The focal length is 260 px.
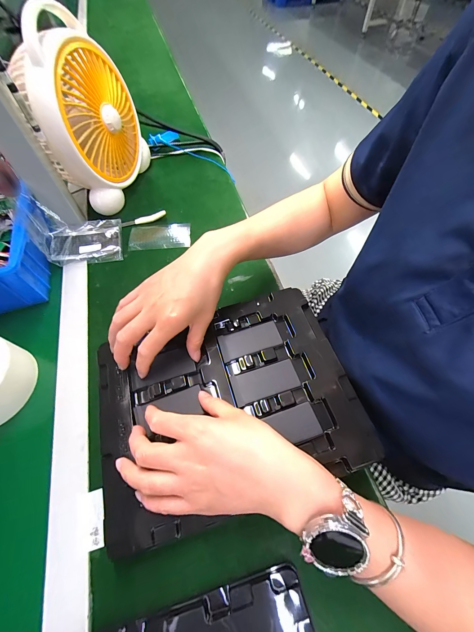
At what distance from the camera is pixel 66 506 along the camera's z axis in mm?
283

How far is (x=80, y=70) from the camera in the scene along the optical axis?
1.267 ft

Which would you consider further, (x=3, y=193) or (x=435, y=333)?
(x=3, y=193)

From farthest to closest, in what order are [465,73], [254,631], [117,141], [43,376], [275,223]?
[117,141]
[43,376]
[275,223]
[254,631]
[465,73]

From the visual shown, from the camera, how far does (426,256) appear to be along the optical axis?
7.97 inches

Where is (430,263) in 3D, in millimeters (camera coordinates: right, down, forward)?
(148, -40, 200)

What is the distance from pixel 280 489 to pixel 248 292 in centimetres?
27.6

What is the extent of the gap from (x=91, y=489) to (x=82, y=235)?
0.389 metres

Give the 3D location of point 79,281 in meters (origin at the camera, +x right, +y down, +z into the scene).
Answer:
(-0.253, -0.056, 0.421)

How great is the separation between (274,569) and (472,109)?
40.3 centimetres

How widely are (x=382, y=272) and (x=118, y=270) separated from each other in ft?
1.286

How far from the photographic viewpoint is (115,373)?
1.014 ft

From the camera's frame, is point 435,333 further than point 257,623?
No

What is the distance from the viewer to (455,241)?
18.4 cm

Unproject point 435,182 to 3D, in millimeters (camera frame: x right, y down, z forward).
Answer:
(151, -102, 200)

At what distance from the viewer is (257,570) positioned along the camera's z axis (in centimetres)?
24.7

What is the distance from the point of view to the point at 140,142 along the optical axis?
1.793ft

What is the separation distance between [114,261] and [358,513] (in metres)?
0.457

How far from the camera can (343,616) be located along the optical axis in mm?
233

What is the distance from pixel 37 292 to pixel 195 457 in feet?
1.146

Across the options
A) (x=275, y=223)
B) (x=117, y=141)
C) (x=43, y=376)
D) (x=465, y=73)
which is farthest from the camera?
(x=117, y=141)

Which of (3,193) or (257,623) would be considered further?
(3,193)

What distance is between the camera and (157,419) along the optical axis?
9.62 inches
